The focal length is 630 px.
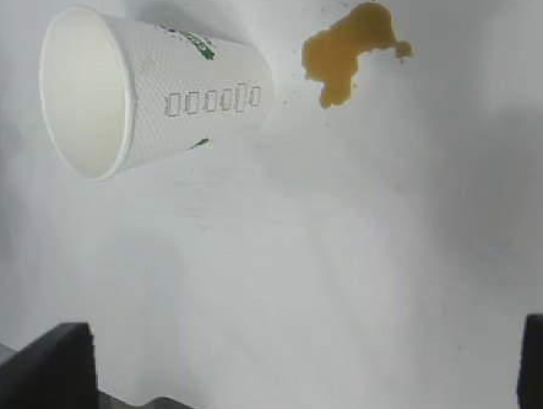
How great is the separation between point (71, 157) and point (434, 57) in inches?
7.56

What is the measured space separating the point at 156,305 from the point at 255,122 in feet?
0.63

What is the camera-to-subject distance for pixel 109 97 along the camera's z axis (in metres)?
0.34

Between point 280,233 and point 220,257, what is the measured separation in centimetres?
6.3

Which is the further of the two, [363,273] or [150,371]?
[150,371]

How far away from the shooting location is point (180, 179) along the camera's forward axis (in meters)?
0.46

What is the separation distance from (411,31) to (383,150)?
0.06 m

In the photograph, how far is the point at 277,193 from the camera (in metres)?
0.40

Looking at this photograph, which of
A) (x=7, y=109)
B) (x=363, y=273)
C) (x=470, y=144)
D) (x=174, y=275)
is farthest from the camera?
(x=7, y=109)

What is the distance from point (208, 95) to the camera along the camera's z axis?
1.116 ft

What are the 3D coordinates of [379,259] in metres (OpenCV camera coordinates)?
(0.061, 0.031, 0.353)

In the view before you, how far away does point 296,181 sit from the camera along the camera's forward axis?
386 millimetres

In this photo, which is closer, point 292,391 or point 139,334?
point 292,391

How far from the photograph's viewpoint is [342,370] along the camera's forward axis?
38.2 centimetres

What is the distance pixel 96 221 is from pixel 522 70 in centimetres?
37.9

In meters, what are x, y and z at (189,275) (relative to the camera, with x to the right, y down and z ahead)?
(-0.061, 0.053, 0.472)

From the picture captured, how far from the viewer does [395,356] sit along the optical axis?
0.35 meters

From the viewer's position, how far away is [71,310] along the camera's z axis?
597mm

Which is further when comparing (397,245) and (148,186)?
(148,186)

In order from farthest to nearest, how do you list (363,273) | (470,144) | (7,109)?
1. (7,109)
2. (363,273)
3. (470,144)

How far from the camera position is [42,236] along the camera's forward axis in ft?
2.01

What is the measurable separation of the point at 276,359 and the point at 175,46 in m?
0.21

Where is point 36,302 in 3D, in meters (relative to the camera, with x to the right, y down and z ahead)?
(-0.235, 0.098, 0.643)
